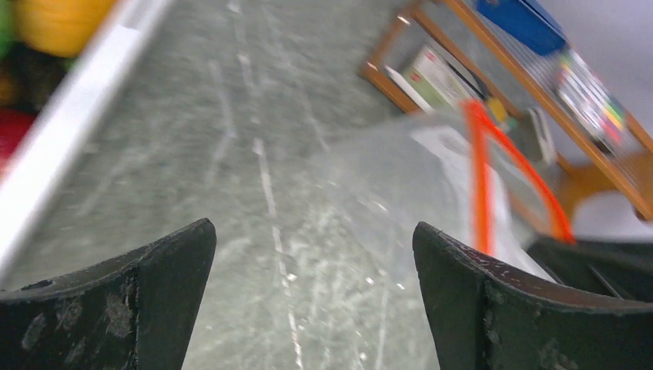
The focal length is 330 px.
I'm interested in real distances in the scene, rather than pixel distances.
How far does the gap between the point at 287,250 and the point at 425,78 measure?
319 millimetres

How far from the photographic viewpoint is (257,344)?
0.37 meters

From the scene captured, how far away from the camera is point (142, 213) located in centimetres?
34.7

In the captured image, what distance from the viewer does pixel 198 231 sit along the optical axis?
13.0 cm

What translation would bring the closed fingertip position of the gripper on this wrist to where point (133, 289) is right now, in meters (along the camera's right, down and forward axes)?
(-0.045, 0.010, -0.062)

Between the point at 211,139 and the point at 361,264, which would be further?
the point at 361,264

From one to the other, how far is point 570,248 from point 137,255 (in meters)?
0.23

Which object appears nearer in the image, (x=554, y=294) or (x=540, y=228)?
(x=554, y=294)

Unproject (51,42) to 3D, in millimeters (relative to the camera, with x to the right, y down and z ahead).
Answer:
(-209, -110, 250)

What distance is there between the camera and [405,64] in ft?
1.74

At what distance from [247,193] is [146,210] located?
10.9cm

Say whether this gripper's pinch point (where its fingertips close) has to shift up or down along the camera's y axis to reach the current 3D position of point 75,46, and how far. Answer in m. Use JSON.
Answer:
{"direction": "up", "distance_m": 0.128}

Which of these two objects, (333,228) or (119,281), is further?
(333,228)

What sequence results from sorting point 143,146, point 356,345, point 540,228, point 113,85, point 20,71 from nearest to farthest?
1. point 113,85
2. point 20,71
3. point 143,146
4. point 356,345
5. point 540,228

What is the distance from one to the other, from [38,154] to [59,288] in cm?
17.8

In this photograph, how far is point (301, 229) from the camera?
16.60 inches

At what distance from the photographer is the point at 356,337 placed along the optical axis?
426mm

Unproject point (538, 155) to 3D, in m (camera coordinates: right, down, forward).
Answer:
(0.395, -0.059, 0.611)

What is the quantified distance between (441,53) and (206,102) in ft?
1.23

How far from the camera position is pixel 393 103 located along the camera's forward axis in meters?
0.53

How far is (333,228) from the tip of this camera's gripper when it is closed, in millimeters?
295

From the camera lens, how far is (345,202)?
45.6 centimetres

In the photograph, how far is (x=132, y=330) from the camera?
0.286 feet

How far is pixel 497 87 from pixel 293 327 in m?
0.58

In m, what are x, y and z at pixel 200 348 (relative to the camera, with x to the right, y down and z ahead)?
(-0.132, 0.170, 0.348)

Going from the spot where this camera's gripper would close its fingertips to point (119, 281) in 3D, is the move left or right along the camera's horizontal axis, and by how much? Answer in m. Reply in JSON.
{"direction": "left", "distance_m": 0.045}

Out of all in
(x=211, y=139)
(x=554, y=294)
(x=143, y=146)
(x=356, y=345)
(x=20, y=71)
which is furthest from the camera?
(x=356, y=345)
